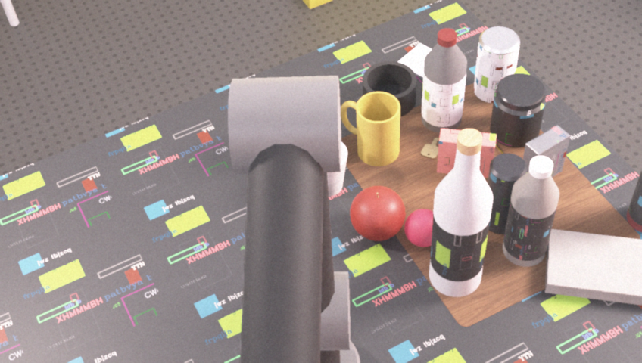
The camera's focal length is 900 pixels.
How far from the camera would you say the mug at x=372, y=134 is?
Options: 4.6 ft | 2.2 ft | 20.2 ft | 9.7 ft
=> 4.6 ft
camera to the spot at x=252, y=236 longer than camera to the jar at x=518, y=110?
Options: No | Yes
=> No
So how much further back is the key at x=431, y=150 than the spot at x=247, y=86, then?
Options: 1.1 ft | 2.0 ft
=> 2.0 ft
